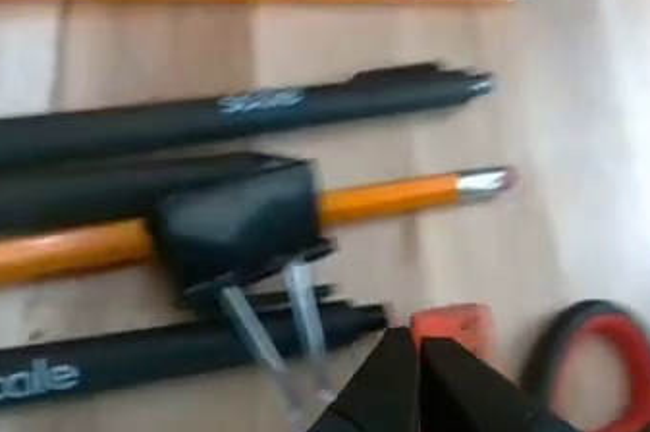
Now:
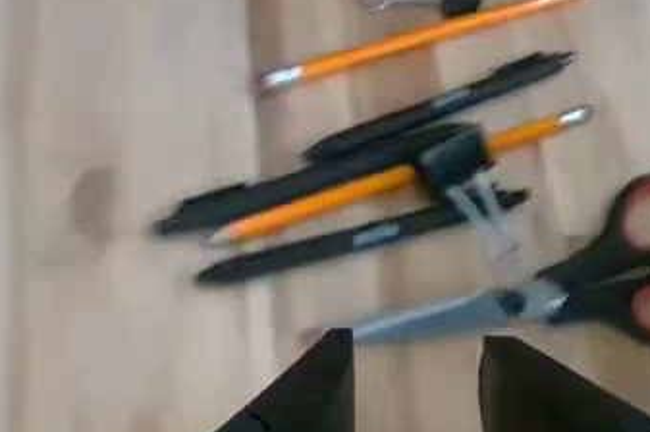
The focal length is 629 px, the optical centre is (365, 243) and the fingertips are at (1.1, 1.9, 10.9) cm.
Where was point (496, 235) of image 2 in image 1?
[307, 398]
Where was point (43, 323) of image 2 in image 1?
out of view
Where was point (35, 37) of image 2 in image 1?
out of view
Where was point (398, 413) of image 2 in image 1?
out of view
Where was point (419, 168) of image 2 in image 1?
[163, 234]
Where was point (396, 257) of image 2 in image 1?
out of view
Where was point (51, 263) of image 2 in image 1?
out of view
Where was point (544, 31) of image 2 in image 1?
[446, 33]
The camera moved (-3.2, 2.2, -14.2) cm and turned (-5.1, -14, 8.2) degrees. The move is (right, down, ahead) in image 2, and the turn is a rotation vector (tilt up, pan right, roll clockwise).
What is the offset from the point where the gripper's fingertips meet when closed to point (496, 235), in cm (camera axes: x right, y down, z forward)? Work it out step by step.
Same point in image 1: (307, 398)
Lens distortion: small
Without the rotation = (307, 398) rotated by (5.1, 14, -8.2) degrees = (480, 337)
Shift in y = 337 - 235 = 102 px
Pixels from centre = 337 - 243 = 94 px
Depth = (focal length × move down - pixels from centre × move ahead) / shift = (629 × 2.2 - 94 × (-14.2)) / 102 = (1383.8 - (-1334.8)) / 102 = 2718.6 / 102 = 26.7 cm
Right of the camera = (x - centre x) × depth / focal length = (496 - 365) × 26.7 / 629 = 5.6 cm
Down from the camera = (y - centre y) × depth / focal length = (235 - 243) × 26.7 / 629 = -0.3 cm
Offset = (right, down, depth) - fingertips = (5.6, -0.3, 26.7) - (1.1, 1.9, 10.9) = (4.5, -2.2, 15.8) cm
Between the fingers? no
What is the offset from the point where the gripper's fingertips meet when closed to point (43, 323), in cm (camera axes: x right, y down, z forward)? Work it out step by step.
Same point in image 1: out of view, so can't triangulate
Depth by eye ≈ 22.7 cm
Right of the camera = (x - centre x) × depth / focal length = (43 - 365) × 22.7 / 629 = -11.6 cm
Down from the camera = (y - centre y) × depth / focal length = (323 - 243) × 22.7 / 629 = 2.9 cm
Offset = (right, down, depth) - fingertips = (-11.6, 2.9, 22.7) - (1.1, 1.9, 10.9) = (-12.7, 1.0, 11.8) cm
Between the fingers? no
